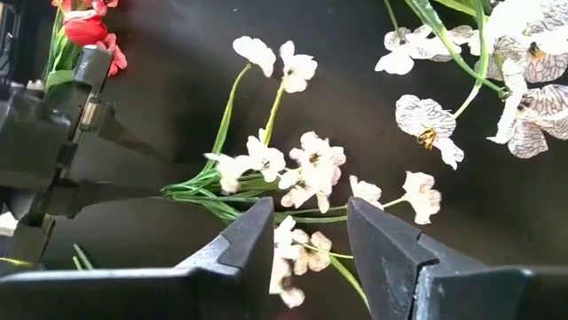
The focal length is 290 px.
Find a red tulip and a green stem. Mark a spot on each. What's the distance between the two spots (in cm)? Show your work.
Red tulip: pixel (85, 28), depth ≈ 31.5 cm
Green stem: pixel (335, 263), depth ≈ 21.1 cm
Difference in the image plane ≈ 34.1 cm
Depth difference = 31.5 − 21.1 = 10.4 cm
Distance = √(difference in the image plane² + depth difference²) = √(34.1² + 10.4²) = 35.7 cm
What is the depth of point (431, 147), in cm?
17.7
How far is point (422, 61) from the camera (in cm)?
17.7
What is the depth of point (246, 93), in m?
0.246
